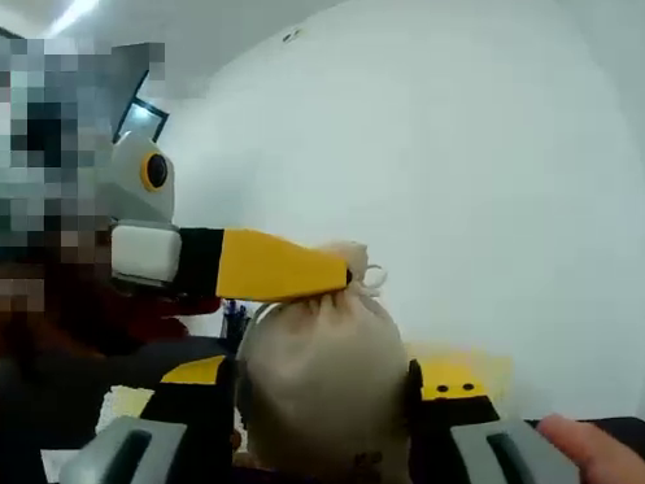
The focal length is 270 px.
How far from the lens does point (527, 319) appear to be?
0.432 meters

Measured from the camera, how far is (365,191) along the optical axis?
73.0cm

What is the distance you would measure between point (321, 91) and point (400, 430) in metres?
1.090

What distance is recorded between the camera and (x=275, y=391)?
0.274 feet

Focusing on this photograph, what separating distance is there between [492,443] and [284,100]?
48.20 inches

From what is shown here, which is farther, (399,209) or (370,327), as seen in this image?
(399,209)

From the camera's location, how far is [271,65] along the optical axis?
1235 millimetres

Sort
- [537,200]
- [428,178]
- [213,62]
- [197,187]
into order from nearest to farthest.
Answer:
[537,200] → [428,178] → [197,187] → [213,62]

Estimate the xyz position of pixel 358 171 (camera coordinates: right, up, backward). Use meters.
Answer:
(0.103, 0.200, -0.759)

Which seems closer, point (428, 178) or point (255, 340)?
point (255, 340)

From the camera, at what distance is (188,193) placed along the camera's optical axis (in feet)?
4.201

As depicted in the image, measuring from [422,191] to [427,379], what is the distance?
623 millimetres

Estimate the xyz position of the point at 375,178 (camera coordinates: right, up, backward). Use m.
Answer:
(0.145, 0.173, -0.724)

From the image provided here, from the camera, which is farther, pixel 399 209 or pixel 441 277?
pixel 399 209

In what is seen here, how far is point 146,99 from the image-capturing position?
191.5 centimetres

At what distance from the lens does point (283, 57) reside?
1201 mm

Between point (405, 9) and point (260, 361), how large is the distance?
1.380m

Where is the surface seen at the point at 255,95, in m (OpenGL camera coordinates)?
(-0.343, 0.741, -1.216)

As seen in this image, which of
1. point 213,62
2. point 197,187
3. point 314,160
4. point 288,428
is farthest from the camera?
point 213,62

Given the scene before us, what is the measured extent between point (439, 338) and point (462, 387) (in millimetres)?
522

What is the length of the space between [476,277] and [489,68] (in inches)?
25.46

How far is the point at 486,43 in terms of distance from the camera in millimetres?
623

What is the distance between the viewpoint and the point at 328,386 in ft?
0.266
